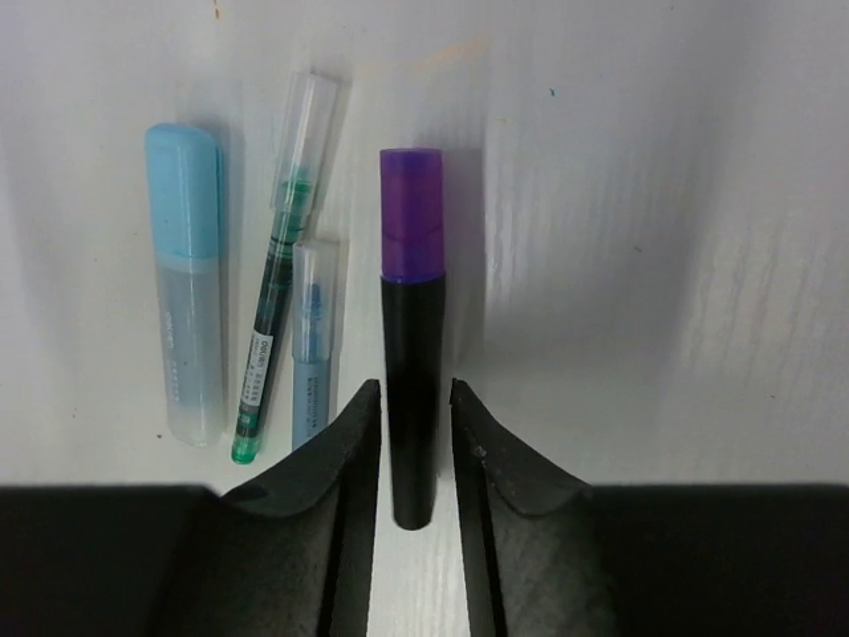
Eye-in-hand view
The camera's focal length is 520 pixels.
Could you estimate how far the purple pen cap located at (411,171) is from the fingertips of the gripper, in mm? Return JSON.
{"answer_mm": 61}

